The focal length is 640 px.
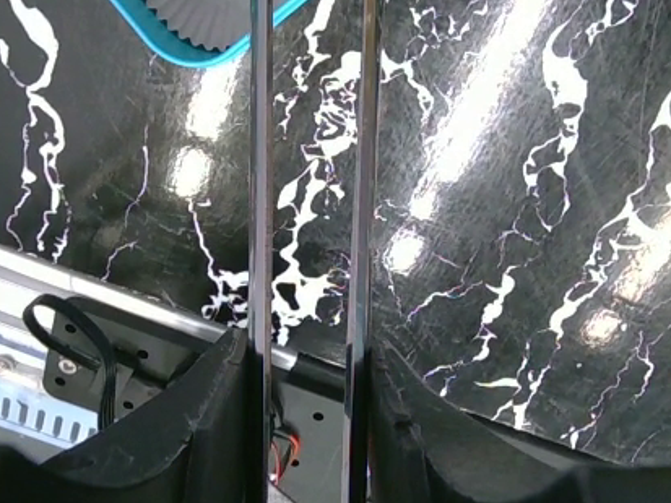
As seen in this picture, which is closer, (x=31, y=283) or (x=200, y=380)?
(x=200, y=380)

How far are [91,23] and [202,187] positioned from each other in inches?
3.28

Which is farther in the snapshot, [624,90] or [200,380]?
[624,90]

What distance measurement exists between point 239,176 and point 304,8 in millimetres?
79

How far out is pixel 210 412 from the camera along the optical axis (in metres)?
0.09

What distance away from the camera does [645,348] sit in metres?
0.32

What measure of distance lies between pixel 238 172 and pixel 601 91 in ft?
0.52

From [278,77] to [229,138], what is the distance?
0.04 meters

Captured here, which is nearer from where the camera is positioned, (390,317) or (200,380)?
(200,380)

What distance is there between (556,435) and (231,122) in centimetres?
24.3

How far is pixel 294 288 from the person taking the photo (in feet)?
1.04

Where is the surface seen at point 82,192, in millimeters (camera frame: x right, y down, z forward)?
(-122, -29, 301)

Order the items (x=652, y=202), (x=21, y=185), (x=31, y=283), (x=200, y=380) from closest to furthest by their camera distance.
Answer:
(x=200, y=380)
(x=652, y=202)
(x=21, y=185)
(x=31, y=283)

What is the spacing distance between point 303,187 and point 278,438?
15.5 cm

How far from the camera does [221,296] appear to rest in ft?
1.06

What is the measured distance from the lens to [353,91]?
0.882 ft

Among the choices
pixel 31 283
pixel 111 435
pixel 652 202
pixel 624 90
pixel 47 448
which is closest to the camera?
pixel 111 435

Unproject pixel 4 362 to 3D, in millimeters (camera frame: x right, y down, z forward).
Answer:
(-191, 64, 356)

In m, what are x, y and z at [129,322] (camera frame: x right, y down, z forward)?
(-0.109, 0.037, 0.331)

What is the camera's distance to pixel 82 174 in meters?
0.30

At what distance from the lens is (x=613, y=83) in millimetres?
259

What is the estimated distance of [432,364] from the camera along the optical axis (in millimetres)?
334

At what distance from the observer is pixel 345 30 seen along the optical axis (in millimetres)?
257
